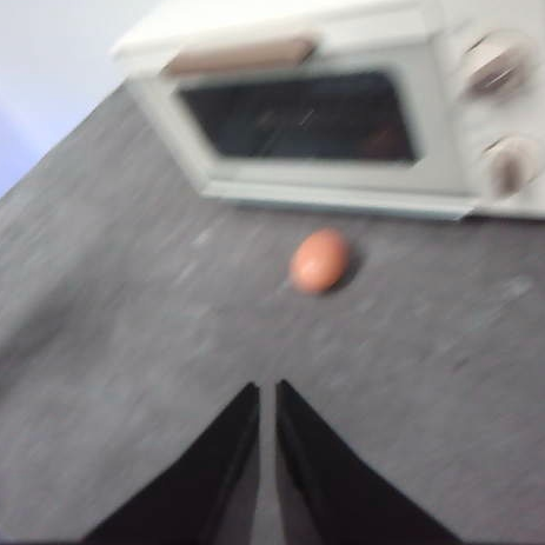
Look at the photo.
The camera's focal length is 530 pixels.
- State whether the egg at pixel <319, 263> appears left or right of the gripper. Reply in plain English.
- With respect to the fingers, the egg at pixel <319, 263> is located on the right.
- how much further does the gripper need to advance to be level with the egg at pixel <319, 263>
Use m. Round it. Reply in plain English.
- The gripper's remaining advance to be level with the egg at pixel <319, 263> is 0.30 m.
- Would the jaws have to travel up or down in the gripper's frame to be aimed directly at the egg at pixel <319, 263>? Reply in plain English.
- To aim directly at the egg at pixel <319, 263>, the end effector must shift, in its own frame, down.
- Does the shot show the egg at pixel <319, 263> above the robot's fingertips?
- Yes.
